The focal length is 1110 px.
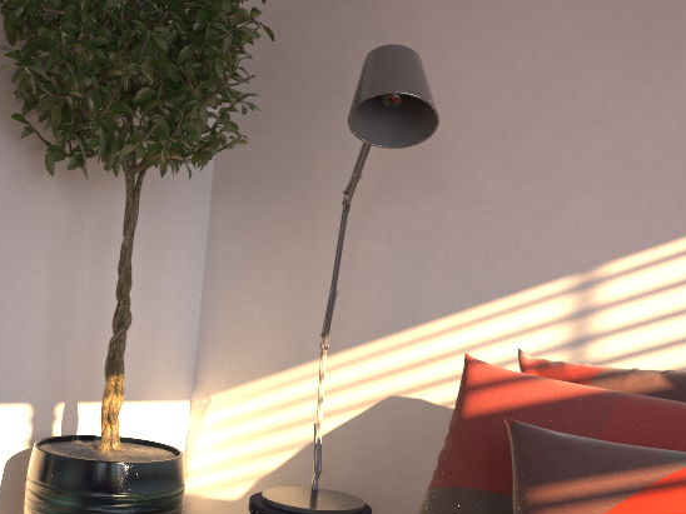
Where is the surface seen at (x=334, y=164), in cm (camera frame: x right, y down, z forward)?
(-2, -27, 339)

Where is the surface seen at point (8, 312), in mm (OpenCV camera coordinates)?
(-979, 164, 3295)

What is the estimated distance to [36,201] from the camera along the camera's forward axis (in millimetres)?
3345

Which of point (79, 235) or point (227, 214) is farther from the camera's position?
point (227, 214)

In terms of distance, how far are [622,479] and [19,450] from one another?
2.12 metres

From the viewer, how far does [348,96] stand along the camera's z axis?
3.37 meters

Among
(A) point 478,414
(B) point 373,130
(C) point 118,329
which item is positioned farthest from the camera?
(C) point 118,329

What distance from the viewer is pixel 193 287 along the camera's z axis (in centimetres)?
377

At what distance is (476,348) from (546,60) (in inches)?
30.0

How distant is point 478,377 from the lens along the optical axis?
2.26 meters

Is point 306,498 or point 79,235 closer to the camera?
point 306,498

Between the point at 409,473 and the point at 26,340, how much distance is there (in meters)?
1.21

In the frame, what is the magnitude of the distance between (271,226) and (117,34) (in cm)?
78

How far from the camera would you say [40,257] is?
3361 mm

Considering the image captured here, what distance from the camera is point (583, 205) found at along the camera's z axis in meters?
2.76

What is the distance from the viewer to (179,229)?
3712 millimetres

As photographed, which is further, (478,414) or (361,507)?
(361,507)

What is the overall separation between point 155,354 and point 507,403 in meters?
1.78

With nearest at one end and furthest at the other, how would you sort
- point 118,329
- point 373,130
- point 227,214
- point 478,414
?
point 478,414 → point 373,130 → point 118,329 → point 227,214

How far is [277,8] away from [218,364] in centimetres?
116

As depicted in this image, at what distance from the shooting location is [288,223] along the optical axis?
3.51 m

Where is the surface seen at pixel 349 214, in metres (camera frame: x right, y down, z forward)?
(0.02, -0.12, 3.33)

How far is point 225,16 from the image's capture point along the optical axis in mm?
2979
